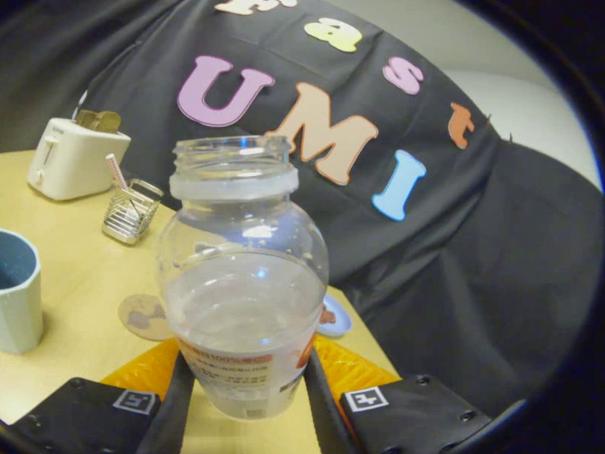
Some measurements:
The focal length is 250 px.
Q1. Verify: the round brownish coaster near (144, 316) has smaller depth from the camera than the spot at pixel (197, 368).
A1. no

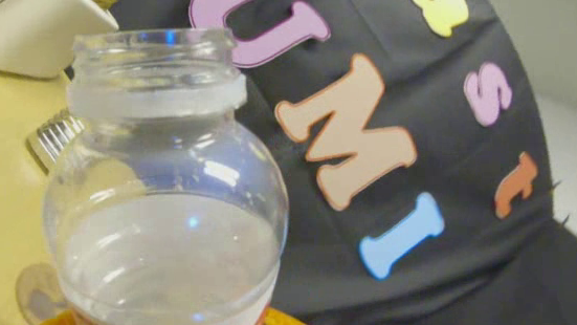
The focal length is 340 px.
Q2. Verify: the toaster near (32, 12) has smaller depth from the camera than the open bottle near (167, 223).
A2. no

